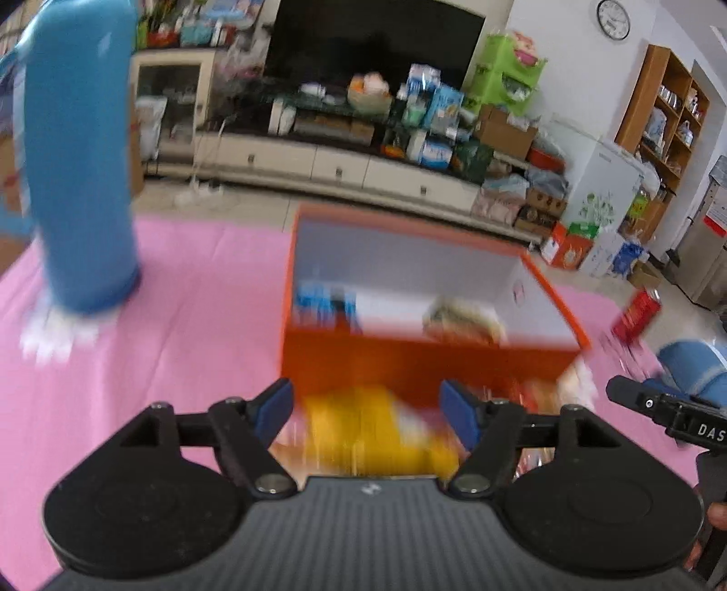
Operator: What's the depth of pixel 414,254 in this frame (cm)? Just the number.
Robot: 38.1
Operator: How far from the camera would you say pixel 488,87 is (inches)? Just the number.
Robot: 58.6
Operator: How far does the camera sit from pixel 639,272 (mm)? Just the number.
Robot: 2004
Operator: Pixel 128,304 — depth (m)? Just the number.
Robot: 0.294
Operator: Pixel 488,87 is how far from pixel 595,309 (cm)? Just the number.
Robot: 149.6
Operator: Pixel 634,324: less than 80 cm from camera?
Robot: Yes
